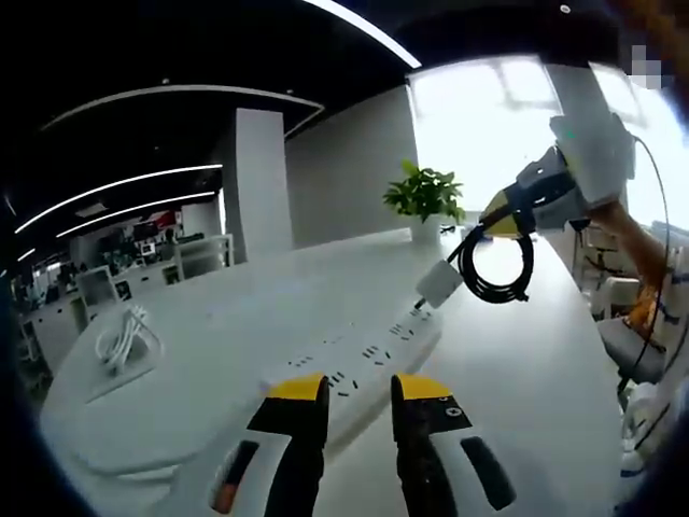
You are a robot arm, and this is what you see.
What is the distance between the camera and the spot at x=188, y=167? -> Roughly 335.8 cm.
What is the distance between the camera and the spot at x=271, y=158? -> Roughly 258.2 cm.
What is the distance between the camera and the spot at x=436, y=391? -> Roughly 8.5 cm.
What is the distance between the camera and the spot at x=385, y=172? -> Roughly 249.9 cm.
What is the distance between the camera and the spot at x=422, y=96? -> Roughly 193.7 cm.
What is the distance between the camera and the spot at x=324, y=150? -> Roughly 298.3 cm.
